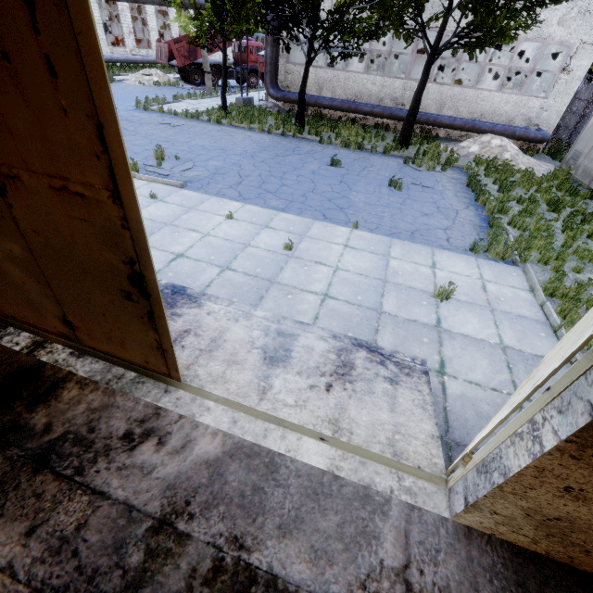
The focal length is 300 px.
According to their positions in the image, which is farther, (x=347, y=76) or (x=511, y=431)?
(x=347, y=76)

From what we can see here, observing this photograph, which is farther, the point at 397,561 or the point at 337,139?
the point at 337,139

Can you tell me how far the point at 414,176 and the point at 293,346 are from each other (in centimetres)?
1057

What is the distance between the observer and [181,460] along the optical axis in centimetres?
268

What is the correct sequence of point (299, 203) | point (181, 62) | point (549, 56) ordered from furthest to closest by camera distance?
1. point (181, 62)
2. point (549, 56)
3. point (299, 203)

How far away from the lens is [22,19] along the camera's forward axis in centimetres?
150

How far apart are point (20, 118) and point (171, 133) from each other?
44.2 feet

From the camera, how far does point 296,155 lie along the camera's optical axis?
12555mm

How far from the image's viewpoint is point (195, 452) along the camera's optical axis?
8.98 ft

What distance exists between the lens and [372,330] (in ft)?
15.8

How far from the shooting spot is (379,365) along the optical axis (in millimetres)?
4121

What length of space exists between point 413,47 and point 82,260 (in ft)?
74.6

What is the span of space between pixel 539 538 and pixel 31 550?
3772mm

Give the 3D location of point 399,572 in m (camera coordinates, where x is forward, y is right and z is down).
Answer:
(2.23, 0.78, 2.08)

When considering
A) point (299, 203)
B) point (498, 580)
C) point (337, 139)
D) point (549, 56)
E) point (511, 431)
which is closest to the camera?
point (511, 431)

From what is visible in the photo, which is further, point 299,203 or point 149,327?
point 299,203

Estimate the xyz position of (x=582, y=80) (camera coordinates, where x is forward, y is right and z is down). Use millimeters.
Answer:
(16297, 15711, -11892)

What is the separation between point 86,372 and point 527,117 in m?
24.7

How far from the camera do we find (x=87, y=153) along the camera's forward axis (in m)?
1.86

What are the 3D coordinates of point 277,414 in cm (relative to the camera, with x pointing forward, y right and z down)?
(311, -20, 124)

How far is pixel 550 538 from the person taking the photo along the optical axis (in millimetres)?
2230

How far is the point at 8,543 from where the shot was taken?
2141 mm

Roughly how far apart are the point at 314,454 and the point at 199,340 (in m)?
2.07
